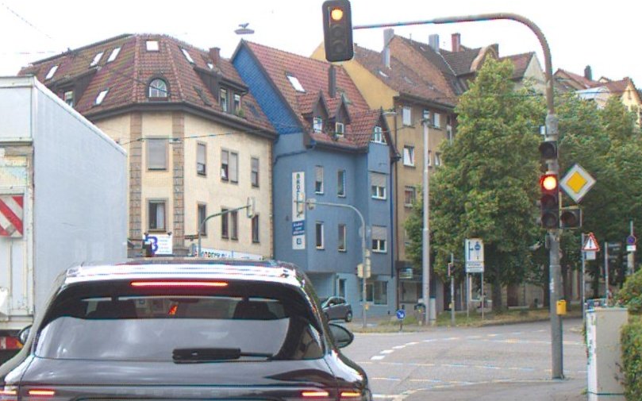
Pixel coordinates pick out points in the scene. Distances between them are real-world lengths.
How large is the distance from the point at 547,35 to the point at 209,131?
171 feet

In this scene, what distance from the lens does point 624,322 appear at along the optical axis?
13.3 meters

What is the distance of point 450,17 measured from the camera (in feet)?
72.3

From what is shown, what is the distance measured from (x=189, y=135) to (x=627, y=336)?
191 feet

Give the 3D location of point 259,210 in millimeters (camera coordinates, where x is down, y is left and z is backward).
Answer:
(587, 3719, -77725)

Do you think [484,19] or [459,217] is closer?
[484,19]

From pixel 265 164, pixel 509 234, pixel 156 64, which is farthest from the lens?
pixel 265 164

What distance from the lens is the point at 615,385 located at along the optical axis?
1330 cm

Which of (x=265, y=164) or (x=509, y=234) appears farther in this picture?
(x=265, y=164)

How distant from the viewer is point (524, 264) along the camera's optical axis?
68252 mm

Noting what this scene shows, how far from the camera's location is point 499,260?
66862 millimetres

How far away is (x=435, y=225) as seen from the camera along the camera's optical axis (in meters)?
66.0

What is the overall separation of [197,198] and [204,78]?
24.5 ft

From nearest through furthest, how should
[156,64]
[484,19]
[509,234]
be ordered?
[484,19] → [509,234] → [156,64]

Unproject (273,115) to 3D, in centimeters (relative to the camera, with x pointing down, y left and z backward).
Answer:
(-502, 297, -8002)

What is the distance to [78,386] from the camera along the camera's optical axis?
17.8ft

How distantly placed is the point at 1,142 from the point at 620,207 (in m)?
62.8

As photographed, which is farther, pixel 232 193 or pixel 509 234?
pixel 232 193

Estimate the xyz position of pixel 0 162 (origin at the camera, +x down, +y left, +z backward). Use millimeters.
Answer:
(-381, 3287, -12946)

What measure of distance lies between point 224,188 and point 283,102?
8629mm

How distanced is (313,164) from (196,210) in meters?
11.3

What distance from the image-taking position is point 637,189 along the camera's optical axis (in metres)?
71.8

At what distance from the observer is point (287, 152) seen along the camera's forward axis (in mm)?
79398
